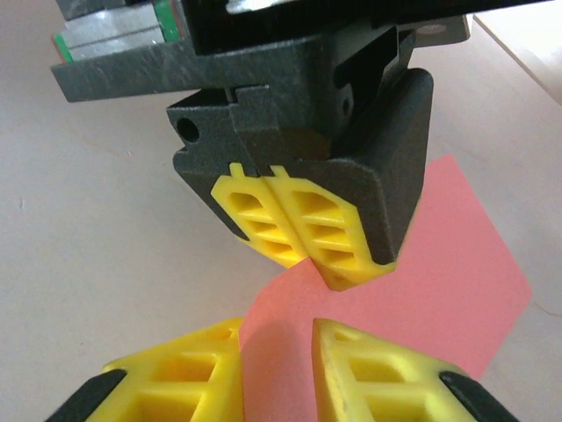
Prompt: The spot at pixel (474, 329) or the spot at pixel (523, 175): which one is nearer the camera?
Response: Should be the spot at pixel (474, 329).

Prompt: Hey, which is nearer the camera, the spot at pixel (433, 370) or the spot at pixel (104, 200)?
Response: That's the spot at pixel (433, 370).

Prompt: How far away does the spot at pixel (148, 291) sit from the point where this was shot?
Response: That's 12.5 centimeters.

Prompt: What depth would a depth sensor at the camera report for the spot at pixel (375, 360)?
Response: Close to 7.1 centimeters.

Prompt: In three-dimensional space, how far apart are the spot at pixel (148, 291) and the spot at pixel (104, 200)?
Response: Around 4.1 centimeters.

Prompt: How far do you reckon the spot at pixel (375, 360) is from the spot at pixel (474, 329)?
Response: approx 13.5 centimeters

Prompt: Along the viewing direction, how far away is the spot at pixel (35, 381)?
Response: It's roughly 10.1 centimeters from the lens.

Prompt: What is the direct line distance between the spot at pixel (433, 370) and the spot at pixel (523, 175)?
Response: My estimate is 27.9 centimeters.

